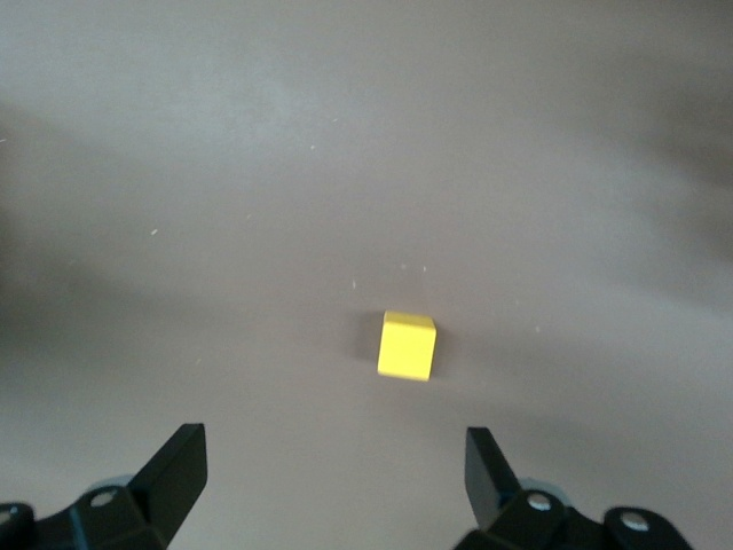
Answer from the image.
[request] As seen in the photo, which lies farther from the camera: the surface at (601,484) or the surface at (474,484)?
[reply] surface at (601,484)
[request] Not the pixel distance, the real one: how far is the surface at (324,134) from the surface at (385,276) (m)? Round it.
[reply] 0.15
[request] Find the depth of the surface at (324,134). (in m) Round it.
[reply] 0.44
